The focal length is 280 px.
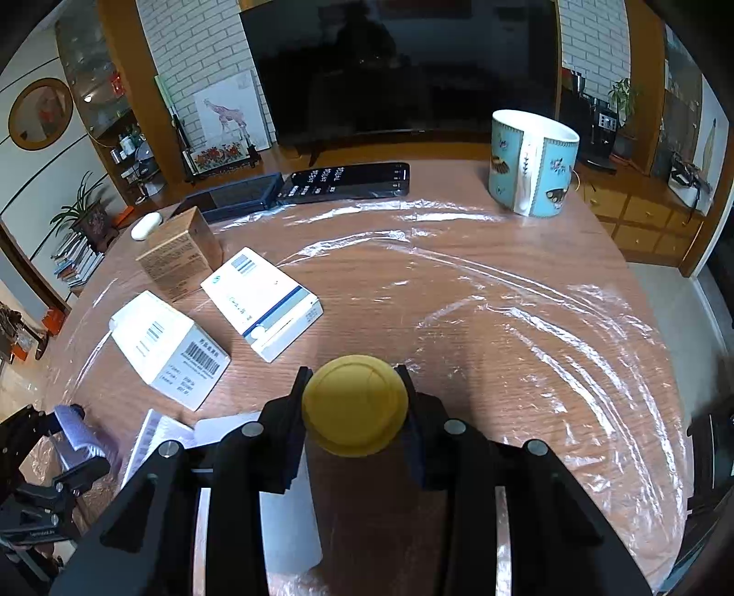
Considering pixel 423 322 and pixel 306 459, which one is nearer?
pixel 306 459

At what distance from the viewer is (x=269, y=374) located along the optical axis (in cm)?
16.3

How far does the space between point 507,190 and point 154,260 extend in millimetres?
308

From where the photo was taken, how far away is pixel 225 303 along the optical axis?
183 millimetres

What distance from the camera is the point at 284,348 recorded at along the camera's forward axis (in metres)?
0.170

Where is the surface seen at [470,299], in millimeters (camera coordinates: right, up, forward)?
(75, 6, 171)

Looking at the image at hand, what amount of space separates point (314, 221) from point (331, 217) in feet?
0.054

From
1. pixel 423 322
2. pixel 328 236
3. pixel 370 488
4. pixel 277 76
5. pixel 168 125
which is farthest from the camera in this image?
pixel 168 125

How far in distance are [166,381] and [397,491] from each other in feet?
0.440

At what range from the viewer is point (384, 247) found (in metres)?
0.212

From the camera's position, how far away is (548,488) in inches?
1.84

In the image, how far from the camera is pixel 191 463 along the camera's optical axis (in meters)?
0.064

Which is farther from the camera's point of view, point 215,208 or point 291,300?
point 215,208

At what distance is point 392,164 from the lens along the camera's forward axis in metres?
0.283

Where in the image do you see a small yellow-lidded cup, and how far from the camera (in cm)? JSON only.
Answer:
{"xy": [354, 411], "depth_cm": 8.6}

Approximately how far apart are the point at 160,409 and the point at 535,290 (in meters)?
0.275

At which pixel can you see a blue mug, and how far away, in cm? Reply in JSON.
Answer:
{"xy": [530, 165], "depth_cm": 17.0}

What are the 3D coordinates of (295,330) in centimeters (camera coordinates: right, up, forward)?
(-3.5, -1.4, 17.1)

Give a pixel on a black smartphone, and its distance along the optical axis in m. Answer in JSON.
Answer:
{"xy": [349, 181], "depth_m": 0.273}

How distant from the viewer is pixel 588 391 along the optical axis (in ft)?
0.380
